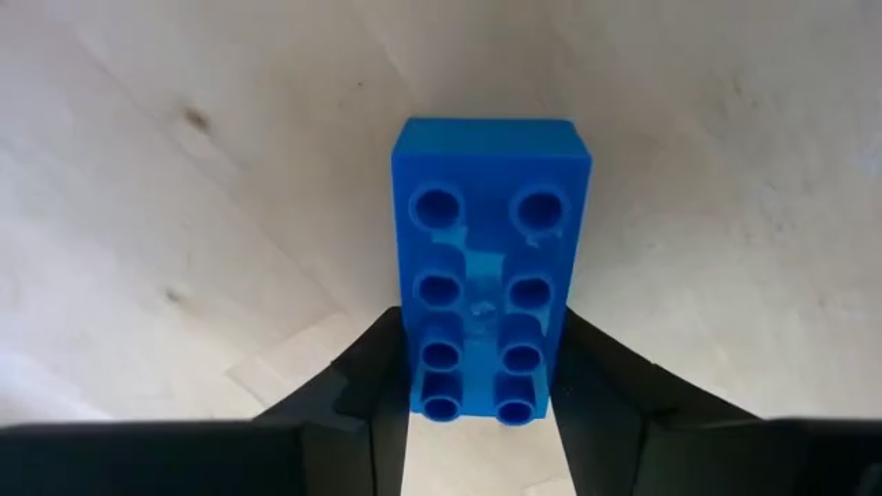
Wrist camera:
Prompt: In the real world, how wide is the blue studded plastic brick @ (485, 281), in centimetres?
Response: 3.3 centimetres

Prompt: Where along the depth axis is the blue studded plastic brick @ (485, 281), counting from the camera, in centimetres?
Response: 8.6 centimetres

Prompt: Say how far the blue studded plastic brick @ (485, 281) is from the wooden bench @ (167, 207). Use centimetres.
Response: 8.4 centimetres

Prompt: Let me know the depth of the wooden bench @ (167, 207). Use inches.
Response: 4.4 inches

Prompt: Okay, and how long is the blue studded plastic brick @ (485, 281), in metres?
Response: 0.066 metres

